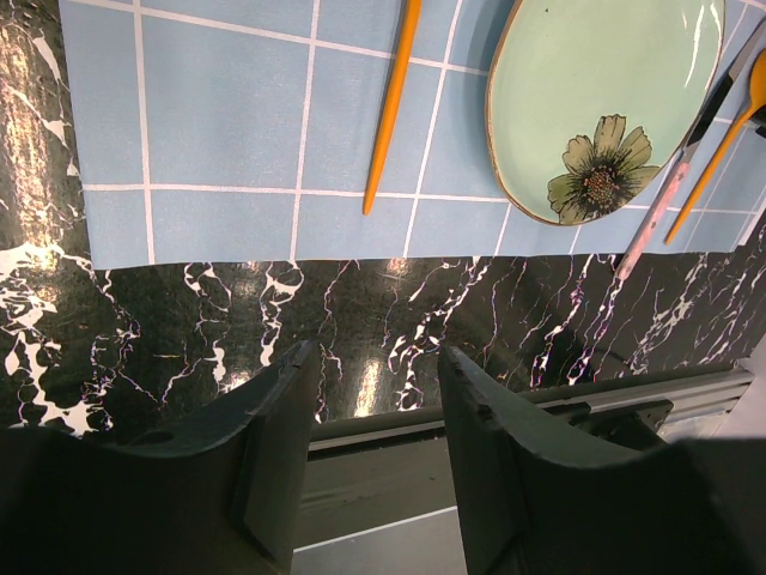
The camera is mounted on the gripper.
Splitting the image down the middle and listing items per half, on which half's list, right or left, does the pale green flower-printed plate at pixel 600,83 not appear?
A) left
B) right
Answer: A
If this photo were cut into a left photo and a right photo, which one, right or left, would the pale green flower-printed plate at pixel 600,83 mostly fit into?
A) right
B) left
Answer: A
